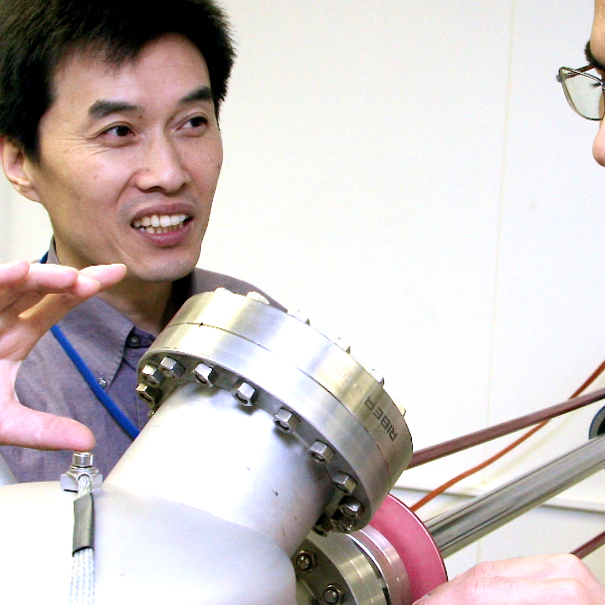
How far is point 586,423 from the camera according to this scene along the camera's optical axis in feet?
8.05

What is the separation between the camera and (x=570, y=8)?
243 centimetres

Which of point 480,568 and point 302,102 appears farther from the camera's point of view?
point 302,102

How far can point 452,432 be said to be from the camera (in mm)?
2583

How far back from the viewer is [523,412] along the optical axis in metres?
2.51

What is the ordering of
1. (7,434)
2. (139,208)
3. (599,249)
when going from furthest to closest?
(599,249) → (139,208) → (7,434)

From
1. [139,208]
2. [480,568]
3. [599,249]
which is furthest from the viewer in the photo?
[599,249]

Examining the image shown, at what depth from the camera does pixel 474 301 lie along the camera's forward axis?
2.55 metres

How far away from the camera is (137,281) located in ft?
4.70

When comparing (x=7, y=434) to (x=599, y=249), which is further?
(x=599, y=249)

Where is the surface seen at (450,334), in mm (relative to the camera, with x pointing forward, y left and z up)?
(2583, -376, -83)

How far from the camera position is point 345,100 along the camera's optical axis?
2630 mm

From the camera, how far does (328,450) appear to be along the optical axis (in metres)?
0.59

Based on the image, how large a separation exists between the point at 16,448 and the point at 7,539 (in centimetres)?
76

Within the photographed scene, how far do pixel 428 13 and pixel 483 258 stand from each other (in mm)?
620

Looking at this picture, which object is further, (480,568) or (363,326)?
(363,326)

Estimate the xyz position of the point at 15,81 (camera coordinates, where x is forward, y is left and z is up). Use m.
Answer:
(1.44, 0.40, 0.31)

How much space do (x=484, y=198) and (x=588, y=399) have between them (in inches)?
35.6

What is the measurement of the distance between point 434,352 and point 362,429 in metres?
2.03

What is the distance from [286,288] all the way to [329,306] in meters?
0.13

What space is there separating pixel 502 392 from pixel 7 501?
213 centimetres

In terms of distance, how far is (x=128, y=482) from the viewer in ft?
1.89

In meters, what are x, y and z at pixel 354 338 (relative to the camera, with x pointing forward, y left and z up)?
(2.70, -0.14, -0.10)
